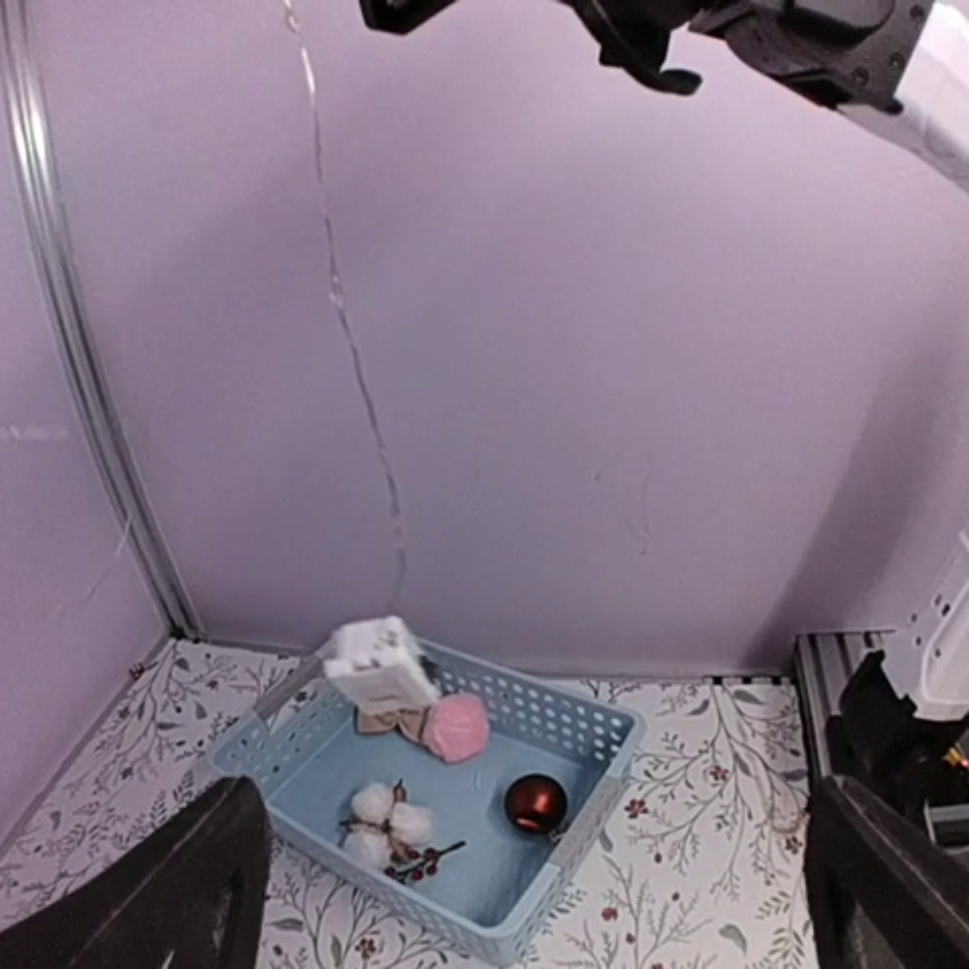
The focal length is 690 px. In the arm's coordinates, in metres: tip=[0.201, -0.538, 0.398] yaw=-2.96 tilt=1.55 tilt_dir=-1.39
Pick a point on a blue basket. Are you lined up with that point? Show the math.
Blue basket: at (495, 889)
Spot straight below the gripper: below the image
Error right in the image ≈ -0.060 m
Error up in the image ≈ 0.203 m
Image right, in the arm's axes = (cos(yaw), sin(yaw)) = (cos(-2.96), sin(-2.96)) = (-0.984, -0.181)
Image up, in the arm's axes = (-sin(yaw), cos(yaw)) = (0.181, -0.984)
Move = error right × image right + error up × image up = -0.060 × (-0.984, -0.181) + 0.203 × (0.181, -0.984) = (0.096, -0.189) m
Target = tip + move = (0.201, -0.538) + (0.096, -0.189) = (0.297, -0.727) m
Distance to move = √(0.096² + (-0.189)²) = 0.212 m
Lined up (within 0.02 m)? 0.212 ≥ 0.02, so no
